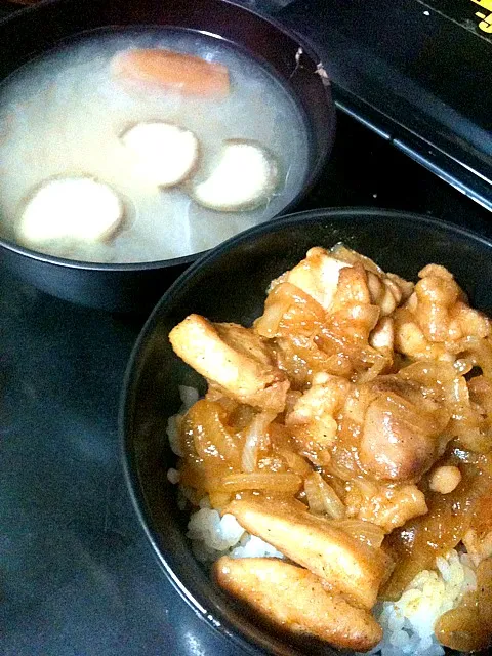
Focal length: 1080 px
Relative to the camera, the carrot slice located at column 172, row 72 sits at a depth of 448 millimetres.
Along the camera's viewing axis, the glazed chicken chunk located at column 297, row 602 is 301 millimetres out.
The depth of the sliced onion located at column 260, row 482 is 323 millimetres.
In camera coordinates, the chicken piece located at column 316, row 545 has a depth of 302 millimetres.
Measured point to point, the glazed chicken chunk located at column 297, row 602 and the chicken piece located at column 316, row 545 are 16 millimetres apart.
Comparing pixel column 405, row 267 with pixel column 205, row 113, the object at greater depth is pixel column 205, row 113.
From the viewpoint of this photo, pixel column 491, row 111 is 443 millimetres away.
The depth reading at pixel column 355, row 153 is 473 millimetres.
